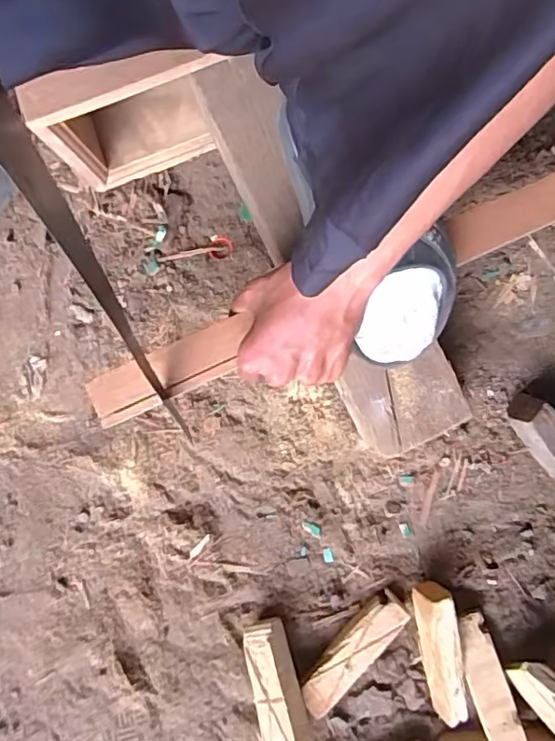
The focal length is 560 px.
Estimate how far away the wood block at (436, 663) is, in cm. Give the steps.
Edges: (429, 581), (453, 728)
Actual span ≈ 14.5 cm
Apparent span = √((453 − 429)² + (728 − 581)²) = 149 px
Depth = focal length × actual span ÷ apparent span = 560 × 14.5 ÷ 149 = 54.5 cm
